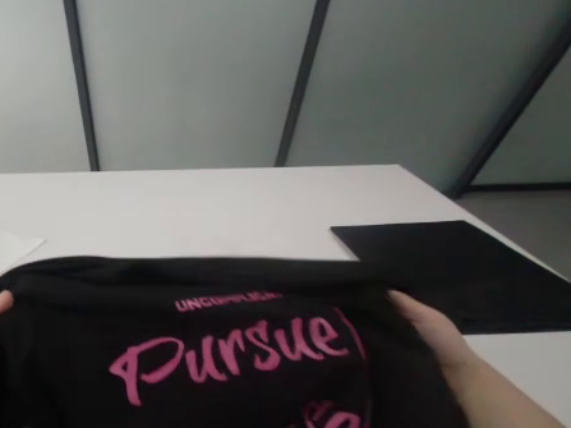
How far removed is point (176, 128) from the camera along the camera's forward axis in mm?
2032

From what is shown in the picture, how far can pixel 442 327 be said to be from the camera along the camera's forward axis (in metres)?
0.431

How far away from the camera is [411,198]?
1.032 meters

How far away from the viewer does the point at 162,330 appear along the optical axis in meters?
0.321

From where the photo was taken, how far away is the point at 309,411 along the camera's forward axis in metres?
0.345

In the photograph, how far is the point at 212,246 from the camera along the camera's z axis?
2.266 ft

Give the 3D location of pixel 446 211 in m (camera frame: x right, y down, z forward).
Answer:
(0.287, 0.005, 0.965)

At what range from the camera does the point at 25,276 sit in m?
0.304

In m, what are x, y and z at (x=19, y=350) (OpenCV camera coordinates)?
(-0.208, 0.146, 0.262)

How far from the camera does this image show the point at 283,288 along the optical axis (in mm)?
388

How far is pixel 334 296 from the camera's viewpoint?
0.406m
